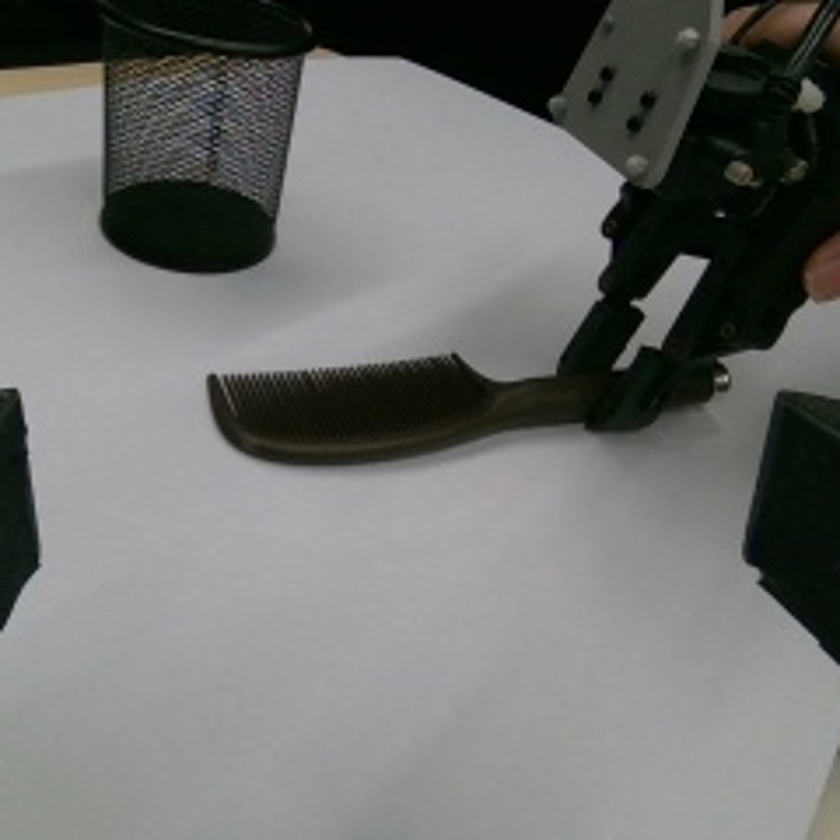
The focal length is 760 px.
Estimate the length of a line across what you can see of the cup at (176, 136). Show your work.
Actual span ≈ 7.5 cm
Opposite edges: (106, 136), (288, 136)
Span in pixels = 288 - 106 = 182 px
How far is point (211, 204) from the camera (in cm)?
32.1
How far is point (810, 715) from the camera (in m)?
0.224
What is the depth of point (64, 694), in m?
0.184
